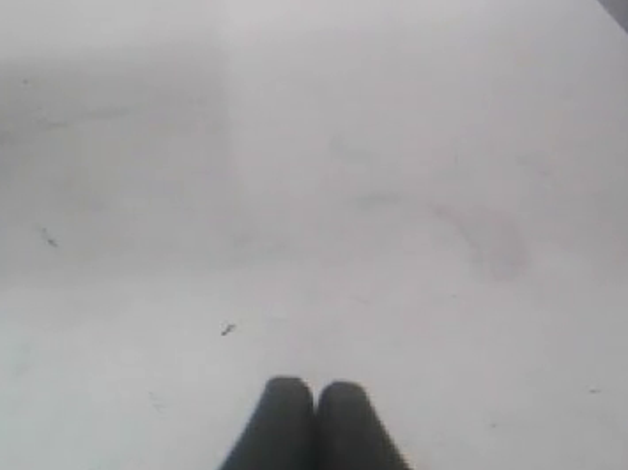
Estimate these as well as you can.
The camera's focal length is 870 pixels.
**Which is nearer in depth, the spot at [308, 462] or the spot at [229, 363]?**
The spot at [308, 462]

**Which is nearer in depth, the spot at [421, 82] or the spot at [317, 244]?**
The spot at [317, 244]

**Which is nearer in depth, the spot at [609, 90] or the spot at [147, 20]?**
The spot at [609, 90]

